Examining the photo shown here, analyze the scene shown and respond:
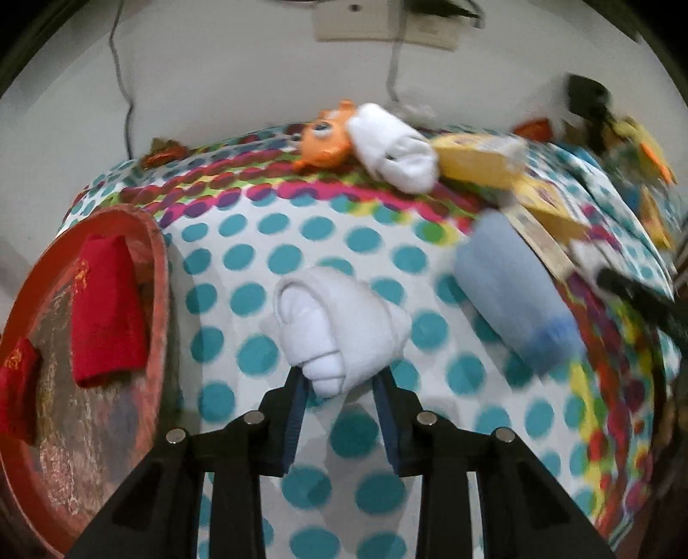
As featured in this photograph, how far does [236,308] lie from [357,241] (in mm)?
89

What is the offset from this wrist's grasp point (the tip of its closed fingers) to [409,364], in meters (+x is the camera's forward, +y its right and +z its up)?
(0.001, 0.037, -0.001)

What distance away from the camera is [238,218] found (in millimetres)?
193

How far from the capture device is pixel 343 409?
0.397 ft

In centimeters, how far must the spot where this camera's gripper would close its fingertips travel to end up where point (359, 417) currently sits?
2.8

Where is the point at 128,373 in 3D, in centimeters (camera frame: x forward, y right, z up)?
(12.8, -13.9, -5.1)

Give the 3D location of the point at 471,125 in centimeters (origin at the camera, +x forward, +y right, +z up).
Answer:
(28.7, 18.9, 24.6)

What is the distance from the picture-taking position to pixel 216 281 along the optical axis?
16.3 cm

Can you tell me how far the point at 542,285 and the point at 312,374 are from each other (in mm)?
115

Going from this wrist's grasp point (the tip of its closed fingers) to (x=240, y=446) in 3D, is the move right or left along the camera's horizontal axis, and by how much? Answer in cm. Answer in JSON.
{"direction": "left", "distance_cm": 2.8}

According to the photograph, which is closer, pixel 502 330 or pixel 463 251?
pixel 502 330

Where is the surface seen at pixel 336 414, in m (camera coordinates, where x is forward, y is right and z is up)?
(0.120, -0.002, -0.057)

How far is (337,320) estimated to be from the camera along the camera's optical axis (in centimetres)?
10.0

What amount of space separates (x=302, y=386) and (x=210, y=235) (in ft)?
0.478

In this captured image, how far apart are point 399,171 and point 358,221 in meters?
0.049

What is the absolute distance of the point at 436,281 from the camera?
0.156 meters

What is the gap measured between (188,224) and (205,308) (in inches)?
3.59

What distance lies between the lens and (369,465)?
0.348ft

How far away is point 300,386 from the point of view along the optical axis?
9.9 centimetres

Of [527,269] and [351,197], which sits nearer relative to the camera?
[527,269]

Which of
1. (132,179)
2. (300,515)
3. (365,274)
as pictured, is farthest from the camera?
(132,179)

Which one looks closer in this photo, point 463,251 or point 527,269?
point 527,269

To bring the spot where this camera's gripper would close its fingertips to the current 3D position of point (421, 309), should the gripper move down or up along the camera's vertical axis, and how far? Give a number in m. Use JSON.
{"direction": "up", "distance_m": 0.027}

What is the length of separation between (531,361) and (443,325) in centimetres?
5.6

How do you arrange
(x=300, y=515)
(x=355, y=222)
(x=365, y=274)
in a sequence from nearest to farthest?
1. (x=300, y=515)
2. (x=365, y=274)
3. (x=355, y=222)

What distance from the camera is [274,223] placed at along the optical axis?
187 mm

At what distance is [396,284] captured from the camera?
15.6 cm
